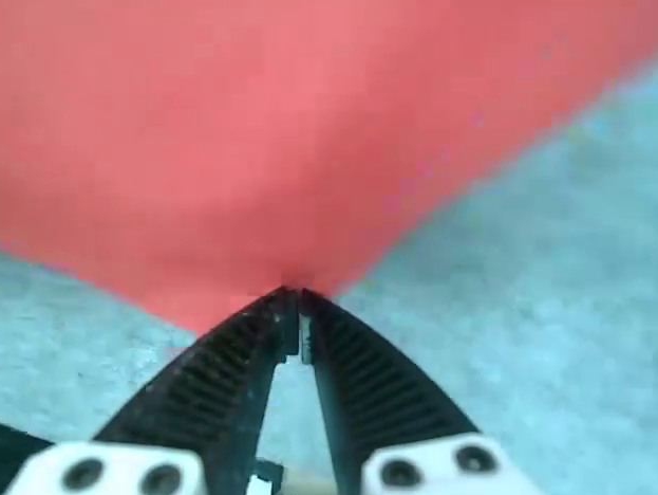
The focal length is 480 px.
Hey, which is nearer the camera, point (523, 269) or point (576, 130)?
(1) point (576, 130)
(2) point (523, 269)
(1)
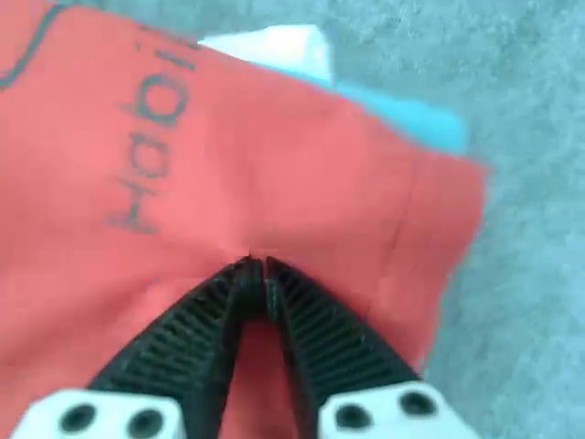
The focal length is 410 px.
Hey, which is nearer the camera, point (374, 374) or point (426, 96)?
(1) point (374, 374)
(2) point (426, 96)
(1)
